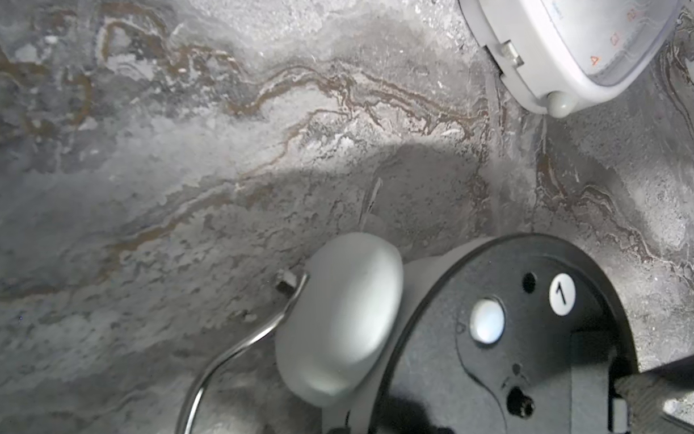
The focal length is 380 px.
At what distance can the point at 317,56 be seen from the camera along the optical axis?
0.439 feet

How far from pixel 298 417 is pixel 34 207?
0.09 metres

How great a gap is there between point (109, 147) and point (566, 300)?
137mm

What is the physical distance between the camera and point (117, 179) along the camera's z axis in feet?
0.36

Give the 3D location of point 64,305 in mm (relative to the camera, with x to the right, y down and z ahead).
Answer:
(-70, 21, 105)

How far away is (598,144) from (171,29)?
0.654 feet

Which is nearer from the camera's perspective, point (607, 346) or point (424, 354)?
point (424, 354)

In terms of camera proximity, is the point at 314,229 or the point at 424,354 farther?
the point at 314,229

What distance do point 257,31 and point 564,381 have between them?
0.14 meters

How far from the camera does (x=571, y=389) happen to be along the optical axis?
0.11 meters

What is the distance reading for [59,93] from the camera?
107mm

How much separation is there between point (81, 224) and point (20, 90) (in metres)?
0.03

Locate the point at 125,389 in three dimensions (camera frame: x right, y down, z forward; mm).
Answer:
(-58, 44, 108)

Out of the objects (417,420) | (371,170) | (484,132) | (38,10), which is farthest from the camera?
(484,132)

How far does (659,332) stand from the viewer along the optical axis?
20.9 centimetres

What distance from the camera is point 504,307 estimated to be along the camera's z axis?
10.1 centimetres

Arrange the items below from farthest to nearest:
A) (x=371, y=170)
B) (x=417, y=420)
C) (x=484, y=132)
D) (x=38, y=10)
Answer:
(x=484, y=132), (x=371, y=170), (x=38, y=10), (x=417, y=420)

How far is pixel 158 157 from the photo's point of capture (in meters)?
0.11

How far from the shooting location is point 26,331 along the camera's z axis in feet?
0.33

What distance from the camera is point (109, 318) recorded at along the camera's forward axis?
108mm

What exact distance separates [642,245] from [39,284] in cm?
27.0

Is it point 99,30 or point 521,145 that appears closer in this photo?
point 99,30

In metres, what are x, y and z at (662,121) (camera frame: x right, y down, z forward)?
(0.199, -0.056, 0.219)
